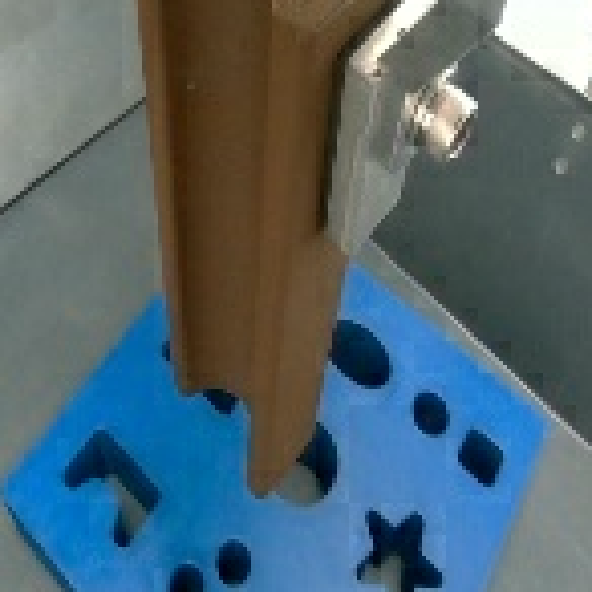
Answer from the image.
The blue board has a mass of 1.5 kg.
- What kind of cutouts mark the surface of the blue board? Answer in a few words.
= holes of various shapes
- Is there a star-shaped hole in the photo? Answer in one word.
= Yes
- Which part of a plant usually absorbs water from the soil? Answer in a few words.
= the roots
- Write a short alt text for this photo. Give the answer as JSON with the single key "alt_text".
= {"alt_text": "A brown gripper part with a metal bracket above a blue board with shaped holes"}
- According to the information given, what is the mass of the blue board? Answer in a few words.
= 1.5 kg
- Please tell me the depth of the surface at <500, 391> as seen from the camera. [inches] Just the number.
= 15.8
